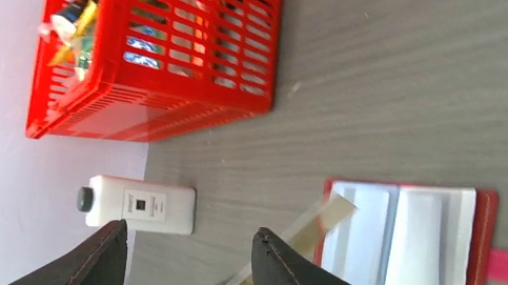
How far laterally do the gripper fingers have to travel to be aligned with the red cover located at column 486, row 197? No need to be exact.
Answer:
Right 210 mm
What advance is still needed to bring the fingertips level with the red cover located at column 486, row 197? No need to be exact.
Answer:
98 mm
